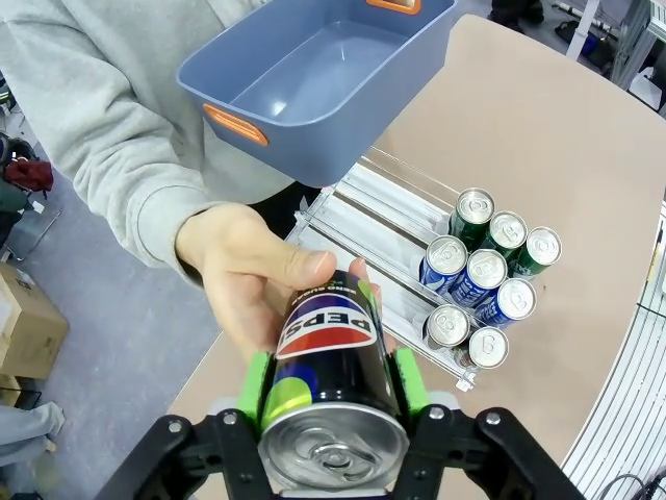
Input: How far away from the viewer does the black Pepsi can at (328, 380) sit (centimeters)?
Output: Its depth is about 11.0 centimeters.
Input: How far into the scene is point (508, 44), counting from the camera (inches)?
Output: Estimated at 28.3 inches.
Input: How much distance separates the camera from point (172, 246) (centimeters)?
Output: Roughly 27.6 centimeters.
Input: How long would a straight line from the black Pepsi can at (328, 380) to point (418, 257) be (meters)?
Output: Straight line: 0.499 meters.
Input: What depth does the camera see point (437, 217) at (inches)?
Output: Close to 23.8 inches.
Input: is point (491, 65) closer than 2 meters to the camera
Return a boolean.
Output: true
